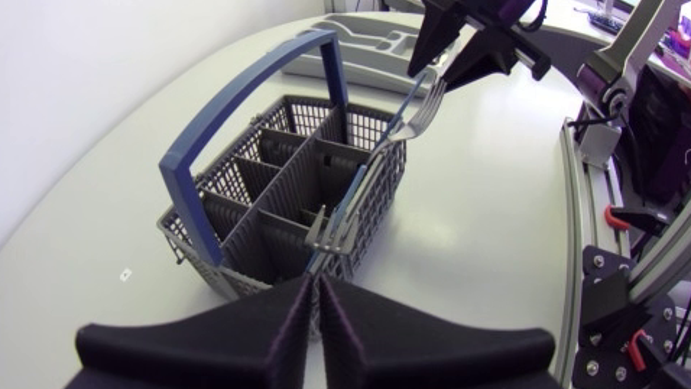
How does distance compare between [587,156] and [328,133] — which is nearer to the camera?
[328,133]

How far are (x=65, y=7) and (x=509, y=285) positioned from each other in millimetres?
882

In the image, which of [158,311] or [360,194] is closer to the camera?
[360,194]

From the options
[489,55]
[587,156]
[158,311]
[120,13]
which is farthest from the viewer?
[120,13]

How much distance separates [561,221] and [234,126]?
1.769 ft

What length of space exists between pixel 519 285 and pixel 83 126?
0.833 metres

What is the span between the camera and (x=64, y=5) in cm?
38.9

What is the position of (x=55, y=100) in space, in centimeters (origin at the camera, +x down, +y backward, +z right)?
(-19.7, -45.5, -58.7)

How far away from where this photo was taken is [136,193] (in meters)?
0.452

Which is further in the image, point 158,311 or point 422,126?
point 158,311

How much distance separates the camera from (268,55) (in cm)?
22.4

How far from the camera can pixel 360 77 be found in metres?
0.588

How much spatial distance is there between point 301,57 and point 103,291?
53.9 centimetres

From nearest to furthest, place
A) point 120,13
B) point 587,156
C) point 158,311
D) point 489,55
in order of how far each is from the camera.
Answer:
point 489,55, point 158,311, point 587,156, point 120,13

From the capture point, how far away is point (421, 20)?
0.880m

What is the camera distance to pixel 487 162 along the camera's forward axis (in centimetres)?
44.7

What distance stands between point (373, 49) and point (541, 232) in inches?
18.22

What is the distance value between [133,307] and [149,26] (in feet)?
2.180

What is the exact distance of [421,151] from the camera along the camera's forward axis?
471 mm

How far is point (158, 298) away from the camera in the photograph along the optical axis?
0.326 m

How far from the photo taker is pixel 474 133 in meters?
0.492

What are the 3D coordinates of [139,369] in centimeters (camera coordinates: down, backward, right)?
(2.5, -3.5, -2.8)

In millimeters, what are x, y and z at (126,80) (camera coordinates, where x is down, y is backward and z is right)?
(-274, -613, -509)
